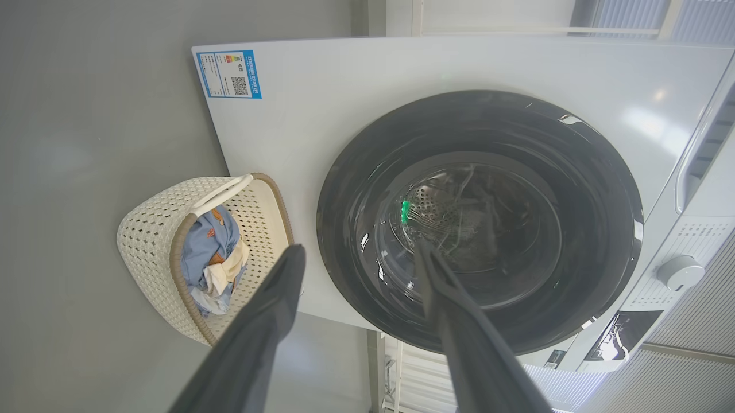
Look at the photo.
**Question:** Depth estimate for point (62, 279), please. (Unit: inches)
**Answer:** About 12.0 inches.

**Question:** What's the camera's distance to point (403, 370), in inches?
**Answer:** About 68.1 inches.

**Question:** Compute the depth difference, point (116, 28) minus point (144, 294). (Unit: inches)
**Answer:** About -3.0 inches.

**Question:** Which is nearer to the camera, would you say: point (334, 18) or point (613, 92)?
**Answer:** Point (613, 92).

